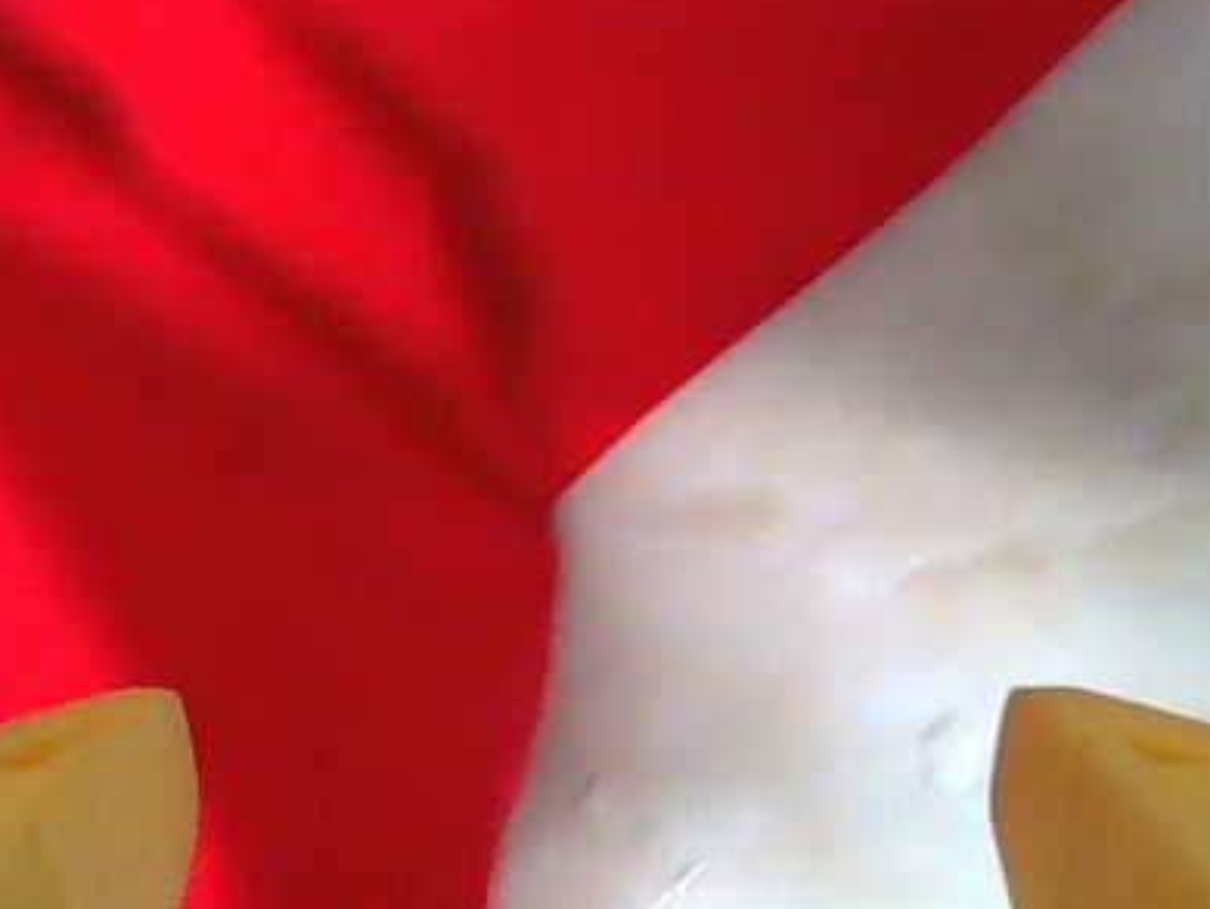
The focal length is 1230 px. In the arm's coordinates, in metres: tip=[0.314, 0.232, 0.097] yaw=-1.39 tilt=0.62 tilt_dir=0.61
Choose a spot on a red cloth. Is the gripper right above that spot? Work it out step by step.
Red cloth: pixel (252, 20)
Spot straight below the gripper: (763, 595)
Offset right in the picture: about -0.082 m
Offset up in the picture: about 0.091 m
Picture right, in the arm's axes = (cos(yaw), sin(yaw)) = (cos(-1.39), sin(-1.39)) = (0.180, -0.984)
Picture up, in the arm's axes = (-sin(yaw), cos(yaw)) = (0.984, 0.180)
Move = offset right * picture right + offset up * picture up = -0.082 * (0.180, -0.984) + 0.091 * (0.984, 0.180) = (0.075, 0.097) m
Goal = tip + move = (0.314, 0.232) + (0.075, 0.097) = (0.389, 0.329) m
Length of the move = sqrt(0.075^2 + 0.097^2) = 0.123 m
Lined up (within 0.02 m)? 0.123 >= 0.02, so no
